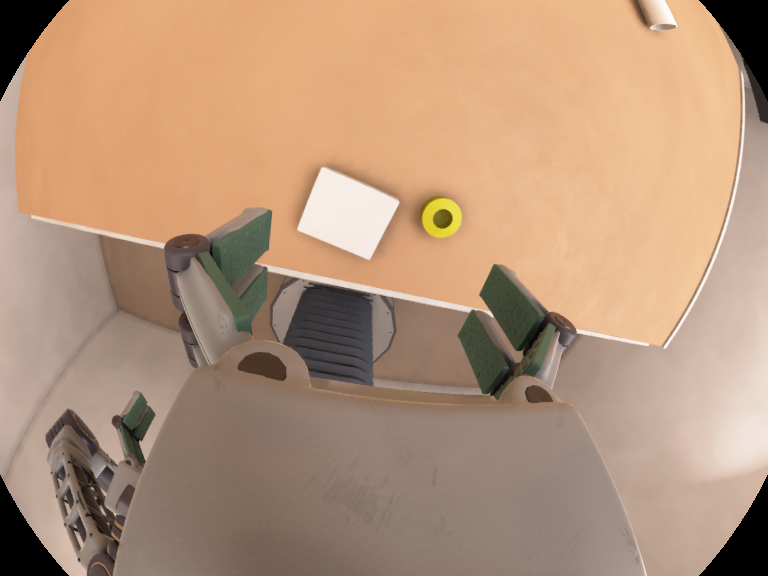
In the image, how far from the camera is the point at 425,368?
168.7cm

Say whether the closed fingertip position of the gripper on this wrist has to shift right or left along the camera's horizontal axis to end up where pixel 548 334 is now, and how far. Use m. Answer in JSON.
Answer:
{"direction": "right", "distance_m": 0.060}

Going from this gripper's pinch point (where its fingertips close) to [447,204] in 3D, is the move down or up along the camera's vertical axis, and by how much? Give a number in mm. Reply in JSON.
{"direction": "up", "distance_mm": 91}

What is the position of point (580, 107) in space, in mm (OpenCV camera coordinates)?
(270, -248, 217)

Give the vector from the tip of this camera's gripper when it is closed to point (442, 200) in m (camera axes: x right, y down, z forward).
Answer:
(0.069, -0.095, 0.144)

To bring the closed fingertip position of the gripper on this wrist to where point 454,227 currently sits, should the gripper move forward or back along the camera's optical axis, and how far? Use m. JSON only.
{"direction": "forward", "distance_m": 0.161}

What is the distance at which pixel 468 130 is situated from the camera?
24.7 cm

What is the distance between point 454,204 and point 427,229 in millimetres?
43

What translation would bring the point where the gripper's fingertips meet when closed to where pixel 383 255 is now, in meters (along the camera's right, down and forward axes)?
(0.003, -0.038, 0.196)

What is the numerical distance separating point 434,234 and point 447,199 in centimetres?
4.4

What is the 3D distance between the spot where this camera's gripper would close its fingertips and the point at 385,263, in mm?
204

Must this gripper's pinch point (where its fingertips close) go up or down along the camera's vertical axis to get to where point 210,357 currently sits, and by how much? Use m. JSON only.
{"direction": "down", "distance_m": 0.018}

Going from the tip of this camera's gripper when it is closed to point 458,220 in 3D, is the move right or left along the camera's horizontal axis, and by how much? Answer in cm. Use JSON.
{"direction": "right", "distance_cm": 9.1}

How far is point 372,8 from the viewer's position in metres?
0.164

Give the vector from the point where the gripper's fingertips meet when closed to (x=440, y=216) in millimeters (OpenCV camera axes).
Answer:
(71, -82, 168)

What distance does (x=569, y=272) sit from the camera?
35.2cm

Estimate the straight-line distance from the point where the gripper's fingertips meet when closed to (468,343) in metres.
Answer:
0.061

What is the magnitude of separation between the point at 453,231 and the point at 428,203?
4.6cm

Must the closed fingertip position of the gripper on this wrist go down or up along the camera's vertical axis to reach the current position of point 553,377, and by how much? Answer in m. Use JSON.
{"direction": "down", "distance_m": 0.031}

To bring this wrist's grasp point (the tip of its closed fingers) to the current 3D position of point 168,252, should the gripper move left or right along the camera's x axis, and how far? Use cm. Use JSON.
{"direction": "left", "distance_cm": 5.9}
